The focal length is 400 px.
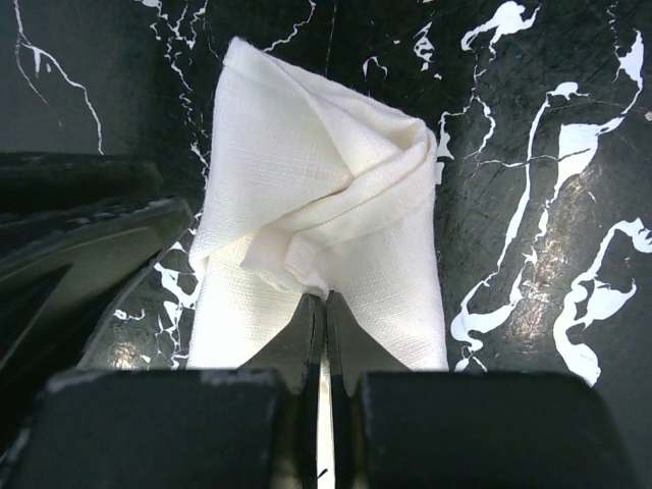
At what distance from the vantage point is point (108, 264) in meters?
0.089

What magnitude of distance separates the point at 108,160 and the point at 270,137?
5.0cm

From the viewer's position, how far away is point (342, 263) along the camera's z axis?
0.463 feet

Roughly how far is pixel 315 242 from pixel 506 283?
0.077 metres

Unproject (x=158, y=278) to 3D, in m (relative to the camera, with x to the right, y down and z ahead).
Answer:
(-0.076, 0.013, 0.176)

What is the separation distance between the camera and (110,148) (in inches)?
6.18

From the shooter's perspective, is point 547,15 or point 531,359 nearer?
point 547,15

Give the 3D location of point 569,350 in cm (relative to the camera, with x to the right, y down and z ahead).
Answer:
(9.8, 4.2, 16.2)

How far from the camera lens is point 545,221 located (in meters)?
0.145

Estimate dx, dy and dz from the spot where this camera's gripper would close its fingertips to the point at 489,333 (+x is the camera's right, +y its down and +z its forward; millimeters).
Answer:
(68, 16, 15)

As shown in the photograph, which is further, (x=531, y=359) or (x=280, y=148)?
(x=531, y=359)

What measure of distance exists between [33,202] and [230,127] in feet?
0.209

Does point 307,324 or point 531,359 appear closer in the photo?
point 307,324

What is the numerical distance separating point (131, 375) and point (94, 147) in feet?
0.506

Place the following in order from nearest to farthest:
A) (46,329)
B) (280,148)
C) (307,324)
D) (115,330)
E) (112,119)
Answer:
(46,329) < (307,324) < (280,148) < (112,119) < (115,330)

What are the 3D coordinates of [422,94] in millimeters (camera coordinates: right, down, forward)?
(31, -53, 136)

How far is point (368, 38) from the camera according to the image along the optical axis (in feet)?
0.432

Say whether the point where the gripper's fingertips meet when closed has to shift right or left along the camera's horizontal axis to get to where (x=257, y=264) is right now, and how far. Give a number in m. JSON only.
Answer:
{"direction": "left", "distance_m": 0.024}

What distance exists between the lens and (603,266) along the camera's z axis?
0.486ft

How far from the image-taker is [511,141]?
0.449 ft

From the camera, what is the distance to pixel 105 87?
0.149 m

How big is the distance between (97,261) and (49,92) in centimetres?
10.9

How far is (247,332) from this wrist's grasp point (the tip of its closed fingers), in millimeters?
33

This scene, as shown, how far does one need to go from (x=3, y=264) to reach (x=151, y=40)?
0.358ft

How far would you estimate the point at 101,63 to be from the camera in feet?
0.479

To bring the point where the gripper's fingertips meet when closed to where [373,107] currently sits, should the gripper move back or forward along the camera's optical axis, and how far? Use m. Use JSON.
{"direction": "back", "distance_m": 0.020}

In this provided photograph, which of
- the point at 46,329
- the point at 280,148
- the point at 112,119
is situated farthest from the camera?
the point at 112,119
